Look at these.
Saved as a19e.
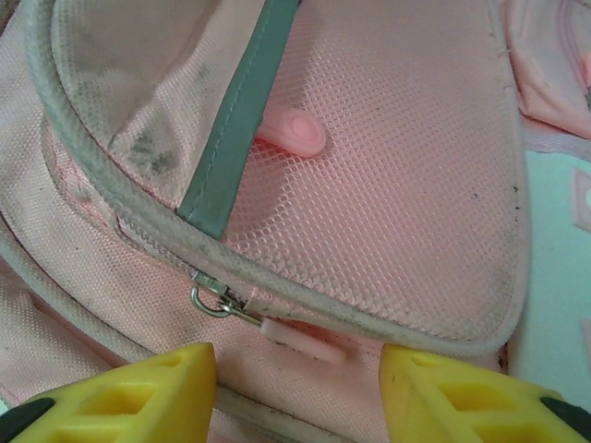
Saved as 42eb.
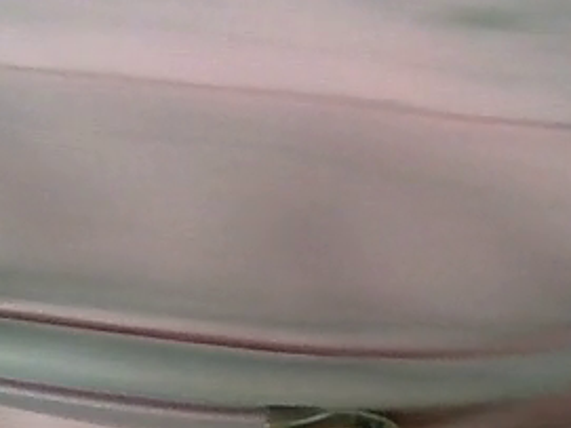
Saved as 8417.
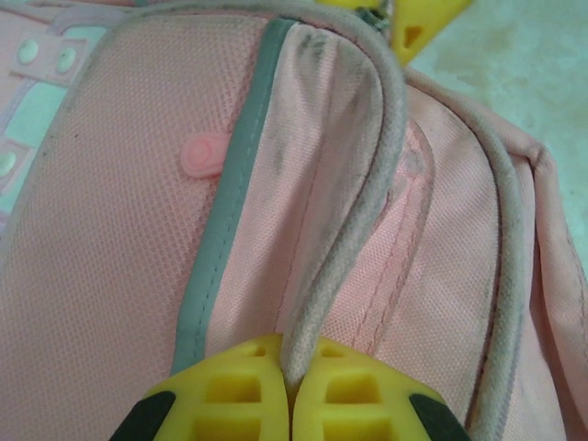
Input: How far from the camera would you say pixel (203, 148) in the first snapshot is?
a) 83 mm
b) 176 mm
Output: a
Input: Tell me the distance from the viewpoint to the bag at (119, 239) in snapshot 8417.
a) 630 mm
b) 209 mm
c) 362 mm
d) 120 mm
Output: d
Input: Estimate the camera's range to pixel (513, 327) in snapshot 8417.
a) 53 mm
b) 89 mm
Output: b
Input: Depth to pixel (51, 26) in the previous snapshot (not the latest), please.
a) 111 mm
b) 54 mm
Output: a
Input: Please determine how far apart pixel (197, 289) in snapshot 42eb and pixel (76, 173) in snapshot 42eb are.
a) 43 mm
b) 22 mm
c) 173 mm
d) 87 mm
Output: b
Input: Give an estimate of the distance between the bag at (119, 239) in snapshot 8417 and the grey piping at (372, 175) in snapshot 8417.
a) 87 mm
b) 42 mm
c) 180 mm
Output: a
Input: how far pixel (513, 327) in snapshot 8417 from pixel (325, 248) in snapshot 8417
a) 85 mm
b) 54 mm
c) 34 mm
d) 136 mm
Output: b
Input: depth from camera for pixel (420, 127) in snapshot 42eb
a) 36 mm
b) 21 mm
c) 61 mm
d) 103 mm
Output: d
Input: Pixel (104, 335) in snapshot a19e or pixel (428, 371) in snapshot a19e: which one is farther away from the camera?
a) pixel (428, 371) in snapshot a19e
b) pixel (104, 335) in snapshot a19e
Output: b
